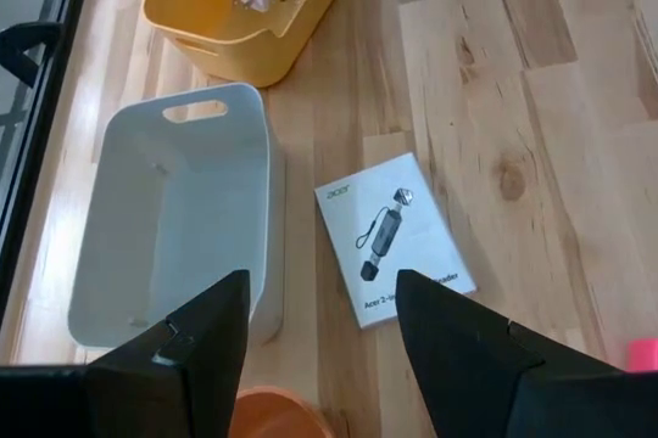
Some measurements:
- Should the arm shift up or down, in the image from its camera, to be aimed at the pink plug block at (653, 353)? Answer in a sentence.
- The gripper should go down.
- What's the approach distance from the fingertips to the pink plug block at (653, 353)? Answer in a sentence.
- That'd be 8.5 centimetres.
- Tell me the sideways distance I'd have to cover to line up with the pink plug block at (653, 353). Tell me briefly.
- 19.0 centimetres right or so.
